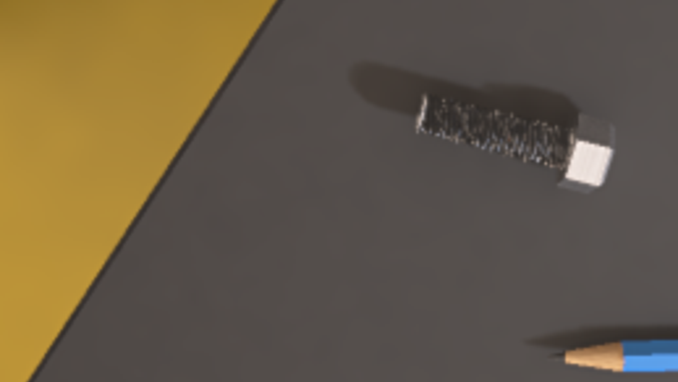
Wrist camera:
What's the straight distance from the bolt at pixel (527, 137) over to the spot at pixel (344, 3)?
2.5 inches
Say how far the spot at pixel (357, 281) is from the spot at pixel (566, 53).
3.6 inches
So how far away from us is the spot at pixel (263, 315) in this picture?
12.0 inches
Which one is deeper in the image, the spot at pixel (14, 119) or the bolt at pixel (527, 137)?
the spot at pixel (14, 119)
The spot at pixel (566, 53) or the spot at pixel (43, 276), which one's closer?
the spot at pixel (566, 53)
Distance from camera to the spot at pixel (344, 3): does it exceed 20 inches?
nope
